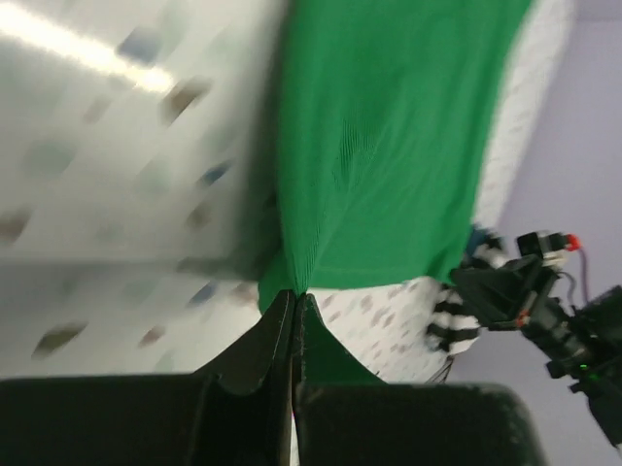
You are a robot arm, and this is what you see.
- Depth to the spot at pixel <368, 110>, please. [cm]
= 22.9
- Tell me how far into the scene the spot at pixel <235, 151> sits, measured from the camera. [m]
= 0.179
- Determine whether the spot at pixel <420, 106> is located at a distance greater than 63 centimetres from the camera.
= No.
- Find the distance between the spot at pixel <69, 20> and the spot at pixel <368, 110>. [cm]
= 15.8
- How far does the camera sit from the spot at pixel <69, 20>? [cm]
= 11.2
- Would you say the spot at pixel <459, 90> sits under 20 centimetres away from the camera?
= No.
